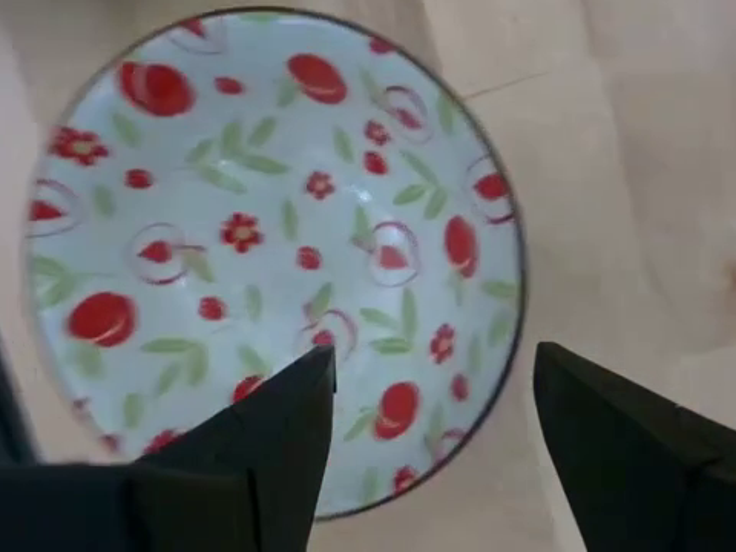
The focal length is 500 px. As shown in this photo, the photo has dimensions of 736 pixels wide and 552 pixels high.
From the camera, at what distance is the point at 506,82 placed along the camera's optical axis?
14.6cm

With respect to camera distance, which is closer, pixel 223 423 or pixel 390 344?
pixel 223 423

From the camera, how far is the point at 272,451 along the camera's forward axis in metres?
0.064

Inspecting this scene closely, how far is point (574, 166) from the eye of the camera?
0.478 ft

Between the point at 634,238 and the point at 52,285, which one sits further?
the point at 634,238

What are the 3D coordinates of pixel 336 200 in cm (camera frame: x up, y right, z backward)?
(2.4, -1.0, -15.6)

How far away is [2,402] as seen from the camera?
186 millimetres

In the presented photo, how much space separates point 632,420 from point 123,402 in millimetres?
119

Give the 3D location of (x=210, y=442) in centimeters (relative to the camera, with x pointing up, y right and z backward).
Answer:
(-2.1, -2.0, -6.3)

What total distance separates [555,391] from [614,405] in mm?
19

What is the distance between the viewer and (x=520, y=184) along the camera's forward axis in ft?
0.489

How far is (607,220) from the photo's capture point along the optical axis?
14.6 centimetres

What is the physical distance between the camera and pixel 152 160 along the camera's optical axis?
0.131m

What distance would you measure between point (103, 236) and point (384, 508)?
0.125 meters

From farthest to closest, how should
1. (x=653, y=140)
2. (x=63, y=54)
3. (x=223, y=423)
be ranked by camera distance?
(x=63, y=54), (x=653, y=140), (x=223, y=423)

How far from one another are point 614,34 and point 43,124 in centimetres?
18.5

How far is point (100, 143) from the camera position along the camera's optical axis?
119mm

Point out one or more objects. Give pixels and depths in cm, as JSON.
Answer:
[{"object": "floral mini bowl", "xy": [275, 229], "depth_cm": 16.1}]
